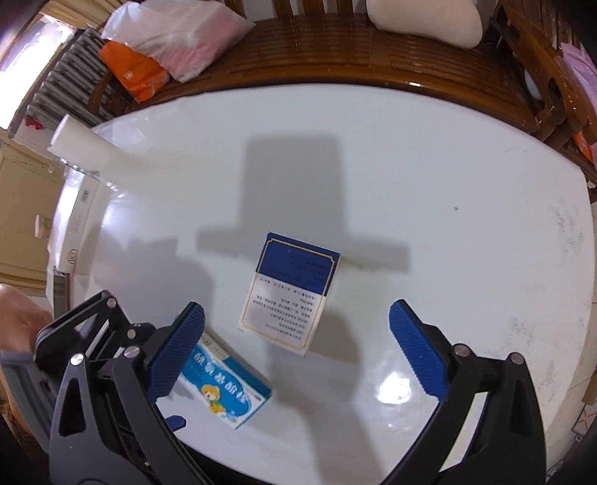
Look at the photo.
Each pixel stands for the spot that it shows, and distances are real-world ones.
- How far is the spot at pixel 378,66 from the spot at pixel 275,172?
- 20 inches
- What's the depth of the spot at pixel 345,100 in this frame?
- 8 inches
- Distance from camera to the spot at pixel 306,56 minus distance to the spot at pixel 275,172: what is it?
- 11 inches
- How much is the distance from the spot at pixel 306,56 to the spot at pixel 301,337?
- 27 inches
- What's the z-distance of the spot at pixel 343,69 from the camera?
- 18 inches
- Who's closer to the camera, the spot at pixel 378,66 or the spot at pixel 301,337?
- The spot at pixel 301,337
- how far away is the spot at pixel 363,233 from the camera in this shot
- 7 inches
